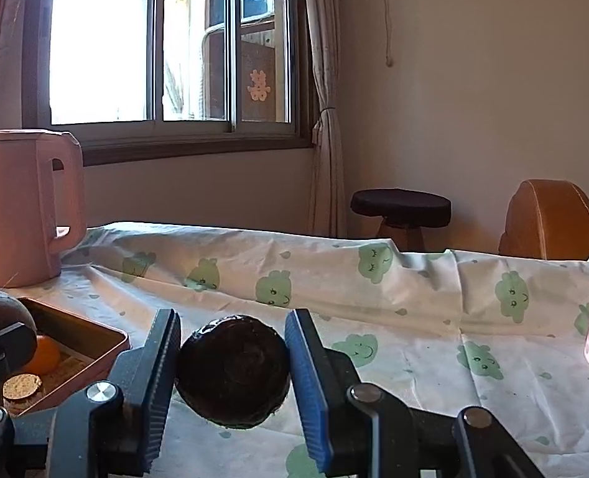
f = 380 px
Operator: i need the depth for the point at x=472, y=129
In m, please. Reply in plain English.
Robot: In camera coordinates, the point at x=472, y=129 has a depth of 2.19 meters.
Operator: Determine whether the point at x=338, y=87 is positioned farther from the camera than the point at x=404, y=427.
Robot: yes
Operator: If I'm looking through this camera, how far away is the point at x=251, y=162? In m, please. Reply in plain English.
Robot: The point at x=251, y=162 has a depth from the camera of 1.98 meters.
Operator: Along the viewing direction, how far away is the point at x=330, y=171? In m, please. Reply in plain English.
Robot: From the lens, the point at x=330, y=171 is about 2.42 meters away.
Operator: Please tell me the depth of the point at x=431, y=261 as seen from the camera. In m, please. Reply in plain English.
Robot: Relative to the camera, the point at x=431, y=261 sits at a depth of 0.45 meters.
